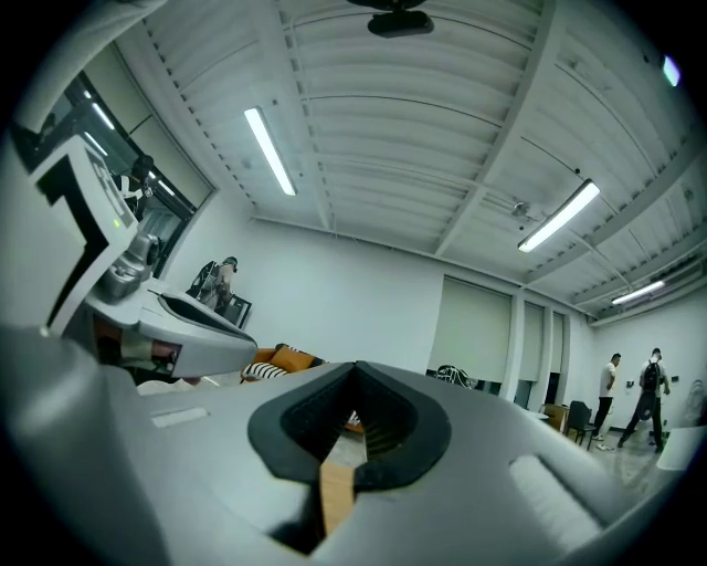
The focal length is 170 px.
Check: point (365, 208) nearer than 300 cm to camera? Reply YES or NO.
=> YES.
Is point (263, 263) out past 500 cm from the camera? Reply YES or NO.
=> NO.
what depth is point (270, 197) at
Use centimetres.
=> From the viewpoint of this photo, point (270, 197) is 260.3 cm away.
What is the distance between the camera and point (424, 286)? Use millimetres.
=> The range from the camera to point (424, 286) is 2437 mm.
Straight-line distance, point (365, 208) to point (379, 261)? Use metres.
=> A string stretched from point (365, 208) to point (379, 261) would measure 0.845 m.
